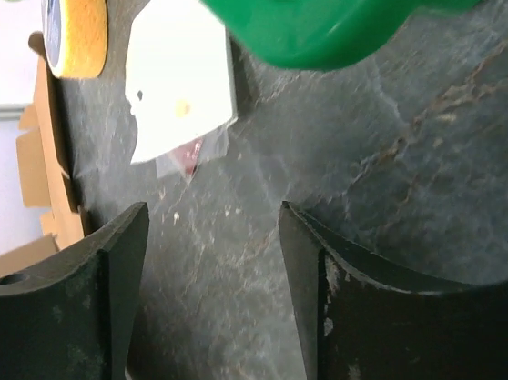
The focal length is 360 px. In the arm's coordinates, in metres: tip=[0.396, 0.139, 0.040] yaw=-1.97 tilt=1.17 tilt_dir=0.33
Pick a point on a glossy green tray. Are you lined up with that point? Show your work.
Glossy green tray: pixel (305, 8)
Spot straight below the gripper: (266, 203)
Offset right in the image ≈ 0.082 m
Offset up in the image ≈ 0.054 m
Image right, in the arm's axes = (cos(yaw), sin(yaw)) = (cos(-1.97), sin(-1.97)) = (-0.389, -0.921)
Image up, in the arm's axes = (-sin(yaw), cos(yaw)) = (0.921, -0.389)
Move = offset right * image right + offset up * image up = 0.082 * (-0.389, -0.921) + 0.054 * (0.921, -0.389) = (0.018, -0.097) m
Target = tip + move = (0.396, 0.139) + (0.018, -0.097) = (0.414, 0.042) m
Length of the move = sqrt(0.018^2 + (-0.097)^2) = 0.099 m
Lined up (within 0.02 m)? 0.099 >= 0.02, so no
